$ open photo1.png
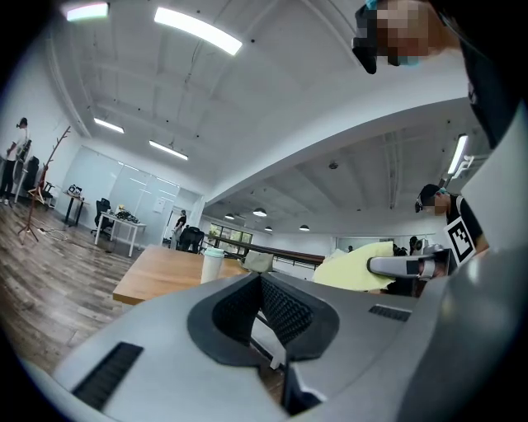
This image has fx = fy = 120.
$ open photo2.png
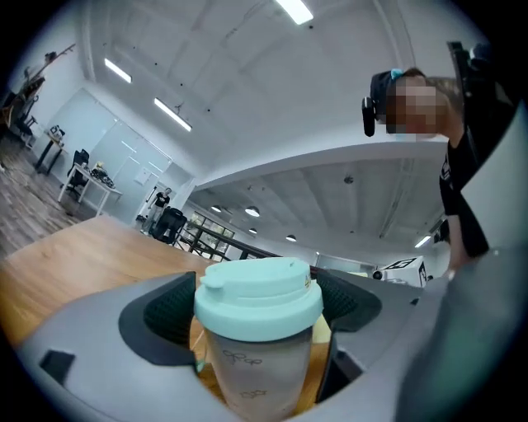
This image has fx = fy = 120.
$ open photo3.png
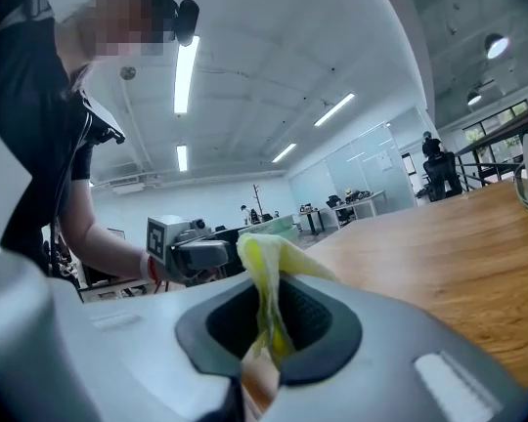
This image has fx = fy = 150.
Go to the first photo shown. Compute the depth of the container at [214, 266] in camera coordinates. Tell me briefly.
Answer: That's 48 cm.
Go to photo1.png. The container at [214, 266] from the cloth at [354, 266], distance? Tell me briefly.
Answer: Close to 50 cm.
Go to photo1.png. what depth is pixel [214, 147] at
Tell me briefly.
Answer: Pixel [214, 147] sits about 372 cm away.
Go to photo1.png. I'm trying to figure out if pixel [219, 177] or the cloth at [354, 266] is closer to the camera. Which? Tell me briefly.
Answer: The cloth at [354, 266], by the look of it.
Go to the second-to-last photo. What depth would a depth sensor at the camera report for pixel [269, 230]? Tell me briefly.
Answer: Pixel [269, 230] sits about 746 cm away.
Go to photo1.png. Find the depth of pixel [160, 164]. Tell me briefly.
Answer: About 356 cm from the camera.
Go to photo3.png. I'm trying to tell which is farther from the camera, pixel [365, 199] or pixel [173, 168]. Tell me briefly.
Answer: I'd go with pixel [173, 168].
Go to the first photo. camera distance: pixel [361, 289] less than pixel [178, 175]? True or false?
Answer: true
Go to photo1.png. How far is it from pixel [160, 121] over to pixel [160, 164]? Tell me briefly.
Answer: ~153 cm
